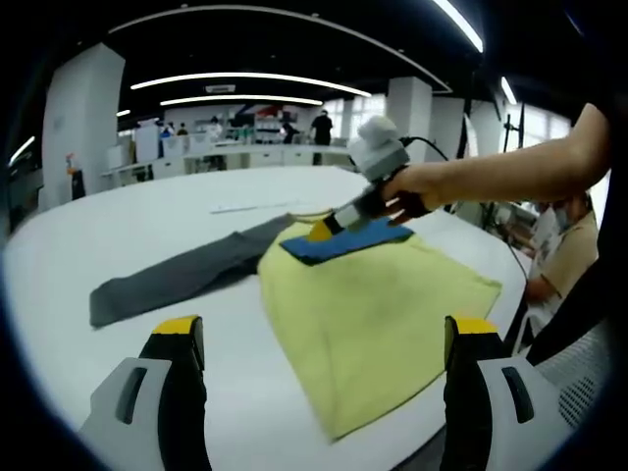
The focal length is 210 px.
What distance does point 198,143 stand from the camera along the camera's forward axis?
1.91m

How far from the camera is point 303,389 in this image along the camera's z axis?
0.15m

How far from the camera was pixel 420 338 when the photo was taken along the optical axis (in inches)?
7.99

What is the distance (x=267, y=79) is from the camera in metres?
4.75

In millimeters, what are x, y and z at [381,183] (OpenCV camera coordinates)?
(73, -59, 250)

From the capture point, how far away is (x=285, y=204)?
0.56m

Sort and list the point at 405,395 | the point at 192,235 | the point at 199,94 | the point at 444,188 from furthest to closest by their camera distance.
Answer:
the point at 199,94 > the point at 192,235 > the point at 444,188 > the point at 405,395

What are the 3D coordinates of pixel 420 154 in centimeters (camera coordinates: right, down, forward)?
(217.3, -167.5, 406.4)

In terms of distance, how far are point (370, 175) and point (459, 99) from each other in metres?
5.34

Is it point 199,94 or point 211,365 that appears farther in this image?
point 199,94

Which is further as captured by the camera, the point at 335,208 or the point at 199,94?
the point at 199,94

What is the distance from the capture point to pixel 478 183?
18.1cm

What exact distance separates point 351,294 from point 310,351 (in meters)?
0.10

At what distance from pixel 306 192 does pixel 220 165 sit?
4579 mm

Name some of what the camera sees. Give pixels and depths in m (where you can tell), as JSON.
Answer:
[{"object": "grey sleeve", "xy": [186, 275], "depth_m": 0.256}, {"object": "blue sleeve", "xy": [343, 240], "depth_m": 0.389}, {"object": "white table", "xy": [118, 226]}]

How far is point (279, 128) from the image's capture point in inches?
208.34

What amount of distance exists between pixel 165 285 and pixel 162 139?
7.709 ft

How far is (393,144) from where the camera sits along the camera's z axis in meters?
0.24
